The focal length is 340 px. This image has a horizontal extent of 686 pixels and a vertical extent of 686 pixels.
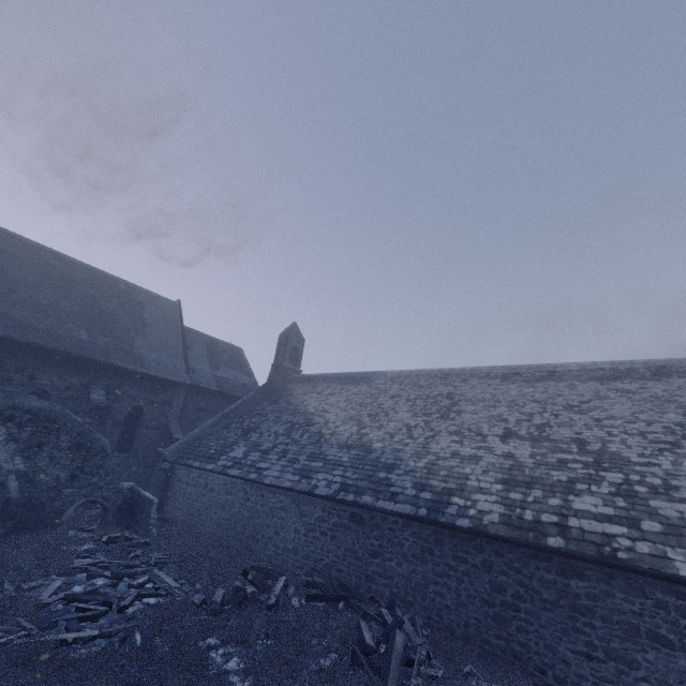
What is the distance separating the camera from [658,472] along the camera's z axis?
8.55 m

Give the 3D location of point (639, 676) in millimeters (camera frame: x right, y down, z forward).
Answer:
(5539, 6240, 6410)

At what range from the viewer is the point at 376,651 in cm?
735

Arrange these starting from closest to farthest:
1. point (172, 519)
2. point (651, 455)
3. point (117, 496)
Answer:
point (651, 455) → point (117, 496) → point (172, 519)

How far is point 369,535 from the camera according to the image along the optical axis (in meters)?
10.4

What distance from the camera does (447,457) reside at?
11.4 m

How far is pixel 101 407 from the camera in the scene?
54.5ft

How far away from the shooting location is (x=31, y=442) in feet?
39.3

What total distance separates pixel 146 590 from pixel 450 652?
7.72 meters

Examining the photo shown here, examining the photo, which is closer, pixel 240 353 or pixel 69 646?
pixel 69 646

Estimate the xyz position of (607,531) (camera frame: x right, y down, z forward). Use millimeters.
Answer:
(5828, 4150, 7566)

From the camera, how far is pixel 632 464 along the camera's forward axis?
8.98 m

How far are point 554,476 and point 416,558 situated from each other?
4385 mm

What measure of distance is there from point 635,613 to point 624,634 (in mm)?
447

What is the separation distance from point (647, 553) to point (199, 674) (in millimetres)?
8799

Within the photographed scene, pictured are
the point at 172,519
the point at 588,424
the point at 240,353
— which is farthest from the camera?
the point at 240,353

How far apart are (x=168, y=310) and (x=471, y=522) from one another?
2308cm

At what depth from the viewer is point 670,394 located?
1116cm

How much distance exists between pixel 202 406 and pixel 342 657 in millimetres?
18033

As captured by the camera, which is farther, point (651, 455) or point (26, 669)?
point (651, 455)

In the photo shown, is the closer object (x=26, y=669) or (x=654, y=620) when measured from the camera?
(x=26, y=669)

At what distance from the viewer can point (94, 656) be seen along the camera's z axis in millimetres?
5801

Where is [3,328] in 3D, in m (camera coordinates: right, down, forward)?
(-14.72, -0.63, 14.88)
